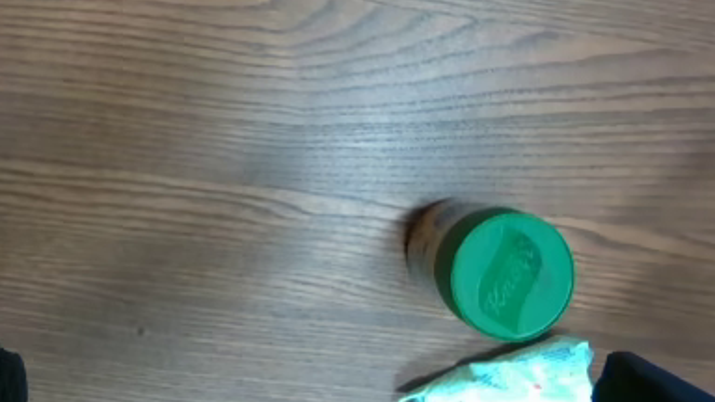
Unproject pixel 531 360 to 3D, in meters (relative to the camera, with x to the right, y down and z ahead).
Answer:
(0.106, 0.098, 0.389)

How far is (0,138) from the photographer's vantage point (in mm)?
340

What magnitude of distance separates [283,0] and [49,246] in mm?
206

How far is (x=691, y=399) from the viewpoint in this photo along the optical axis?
0.266ft

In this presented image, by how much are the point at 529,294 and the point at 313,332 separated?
0.14m

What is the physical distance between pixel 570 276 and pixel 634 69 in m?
0.17

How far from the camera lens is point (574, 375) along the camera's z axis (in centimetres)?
39.1

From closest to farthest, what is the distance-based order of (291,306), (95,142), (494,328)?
(494,328) < (95,142) < (291,306)

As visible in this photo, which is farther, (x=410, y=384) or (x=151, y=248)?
(x=410, y=384)

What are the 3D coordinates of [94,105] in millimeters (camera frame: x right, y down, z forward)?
(-159, -57, 348)

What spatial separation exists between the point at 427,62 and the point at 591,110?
0.372 feet

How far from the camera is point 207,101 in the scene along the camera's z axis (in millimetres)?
360

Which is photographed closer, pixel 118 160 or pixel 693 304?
pixel 118 160

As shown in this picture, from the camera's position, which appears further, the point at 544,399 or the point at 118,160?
the point at 544,399

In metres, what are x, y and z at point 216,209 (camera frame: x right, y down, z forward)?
(-0.087, 0.005, 0.367)

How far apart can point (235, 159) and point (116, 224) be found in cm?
8.2

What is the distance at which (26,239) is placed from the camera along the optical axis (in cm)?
34.8

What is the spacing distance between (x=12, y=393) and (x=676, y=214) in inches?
16.56

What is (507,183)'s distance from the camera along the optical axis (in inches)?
15.67

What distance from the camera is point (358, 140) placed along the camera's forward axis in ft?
1.24

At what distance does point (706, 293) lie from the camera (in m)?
0.43

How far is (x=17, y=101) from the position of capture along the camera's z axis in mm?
340

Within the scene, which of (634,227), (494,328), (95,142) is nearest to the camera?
(494,328)
